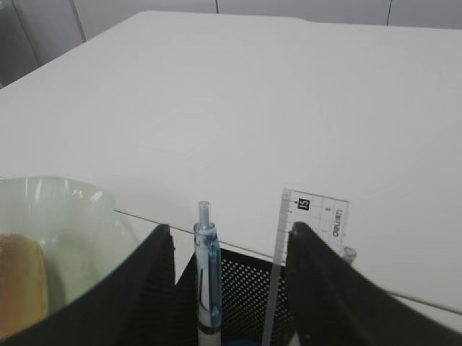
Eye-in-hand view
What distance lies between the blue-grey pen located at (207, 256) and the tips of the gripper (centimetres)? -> 5.2
